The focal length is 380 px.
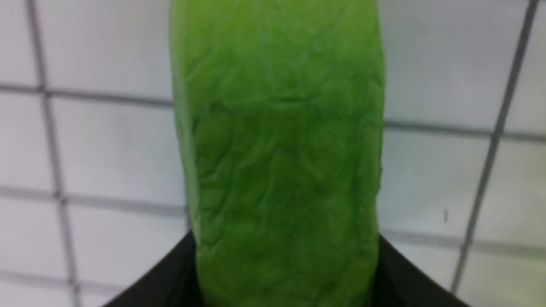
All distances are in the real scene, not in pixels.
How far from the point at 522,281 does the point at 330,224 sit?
0.092 meters

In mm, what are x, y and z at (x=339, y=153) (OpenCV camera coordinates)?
(13, -1, 76)

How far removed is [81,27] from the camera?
0.397 feet

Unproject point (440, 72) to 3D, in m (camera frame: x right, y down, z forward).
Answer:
(0.048, -0.025, 0.113)

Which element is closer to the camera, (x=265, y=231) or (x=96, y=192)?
(x=265, y=231)

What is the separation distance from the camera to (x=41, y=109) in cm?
13.1

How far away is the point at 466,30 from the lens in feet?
0.357

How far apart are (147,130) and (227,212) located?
0.217 feet

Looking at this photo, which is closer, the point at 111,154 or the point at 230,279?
the point at 230,279

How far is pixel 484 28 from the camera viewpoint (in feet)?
0.353

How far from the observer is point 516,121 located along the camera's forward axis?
0.114m

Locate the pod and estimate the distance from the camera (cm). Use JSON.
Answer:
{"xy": [281, 162], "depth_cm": 7.4}

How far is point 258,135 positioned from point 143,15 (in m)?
0.070

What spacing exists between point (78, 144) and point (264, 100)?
91 millimetres

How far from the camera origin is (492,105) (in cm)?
11.4

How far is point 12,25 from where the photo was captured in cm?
12.3

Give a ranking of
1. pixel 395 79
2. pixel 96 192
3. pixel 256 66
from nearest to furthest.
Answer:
pixel 256 66
pixel 395 79
pixel 96 192

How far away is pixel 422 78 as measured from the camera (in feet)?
0.375
